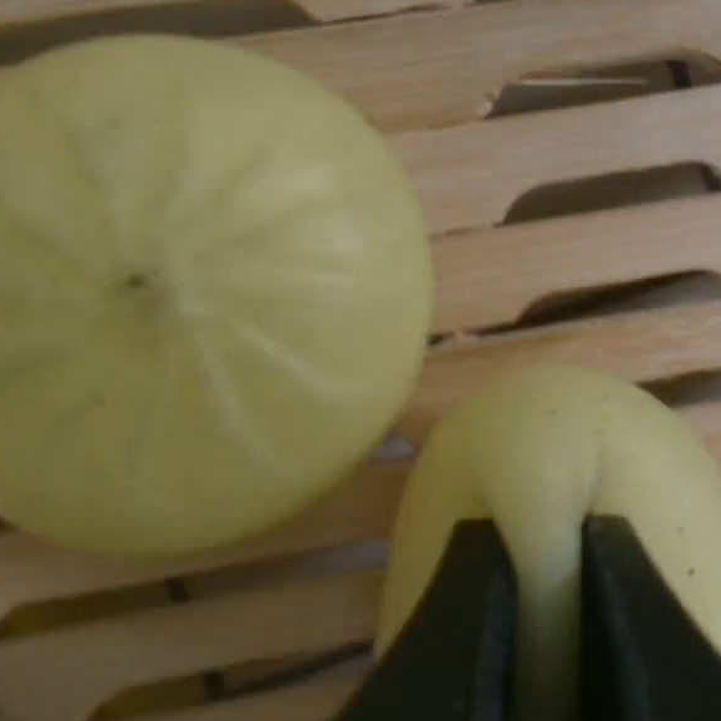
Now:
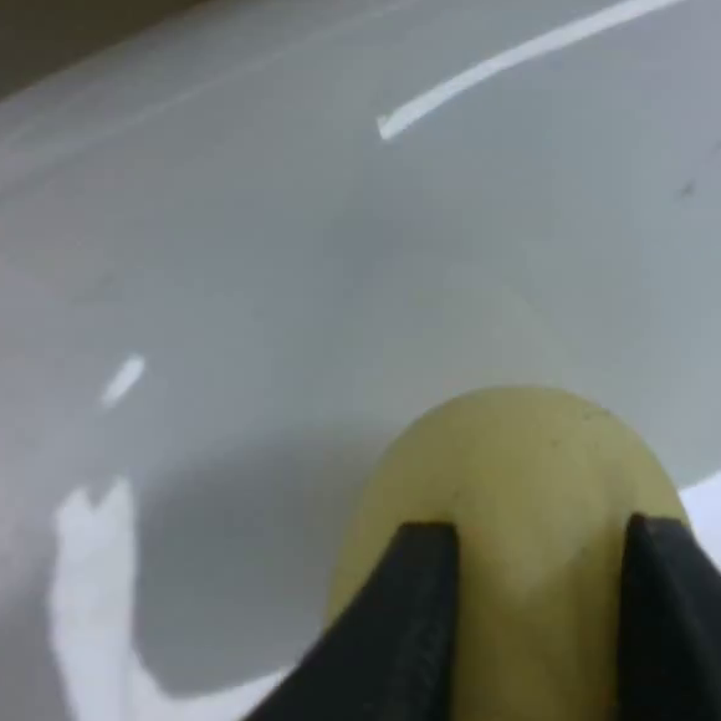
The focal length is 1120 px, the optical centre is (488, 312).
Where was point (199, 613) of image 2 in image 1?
out of view
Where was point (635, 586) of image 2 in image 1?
on the gripper
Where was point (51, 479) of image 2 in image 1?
out of view
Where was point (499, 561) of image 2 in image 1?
moved
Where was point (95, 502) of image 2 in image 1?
out of view
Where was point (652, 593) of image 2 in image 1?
on the gripper
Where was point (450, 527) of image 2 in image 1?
on the gripper
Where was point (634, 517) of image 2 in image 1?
on the gripper
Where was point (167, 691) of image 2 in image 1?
out of view
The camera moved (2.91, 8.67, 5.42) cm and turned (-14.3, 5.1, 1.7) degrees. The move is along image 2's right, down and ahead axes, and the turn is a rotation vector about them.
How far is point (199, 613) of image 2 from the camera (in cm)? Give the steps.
Same point in image 1: out of view, so can't triangulate
Depth ≈ 15.3 cm
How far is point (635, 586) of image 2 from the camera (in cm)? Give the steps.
Same point in image 1: it moves with the camera, so can't triangulate
Depth ≈ 10.2 cm
